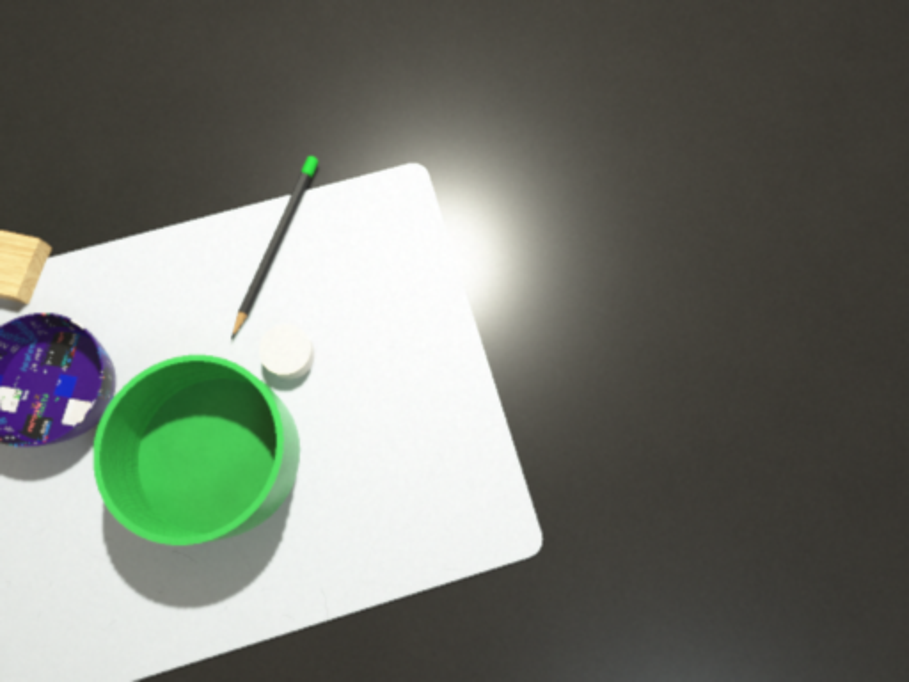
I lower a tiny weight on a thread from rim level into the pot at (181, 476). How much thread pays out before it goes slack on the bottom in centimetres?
4.9 centimetres

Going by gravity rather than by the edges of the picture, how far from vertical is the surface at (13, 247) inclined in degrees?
90 degrees

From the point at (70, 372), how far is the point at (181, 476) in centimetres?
11.0 centimetres

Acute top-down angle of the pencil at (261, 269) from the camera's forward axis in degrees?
18 degrees

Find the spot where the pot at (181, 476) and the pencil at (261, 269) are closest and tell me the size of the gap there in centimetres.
2.4 centimetres

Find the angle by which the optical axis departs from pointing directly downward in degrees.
15 degrees

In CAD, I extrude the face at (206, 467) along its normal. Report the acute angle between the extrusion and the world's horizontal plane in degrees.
90 degrees

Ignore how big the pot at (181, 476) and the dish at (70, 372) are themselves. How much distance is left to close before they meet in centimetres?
2.2 centimetres

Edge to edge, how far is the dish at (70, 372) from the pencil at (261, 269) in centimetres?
7.9 centimetres

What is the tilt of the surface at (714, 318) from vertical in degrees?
90 degrees

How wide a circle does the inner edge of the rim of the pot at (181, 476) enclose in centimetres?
10.4 centimetres

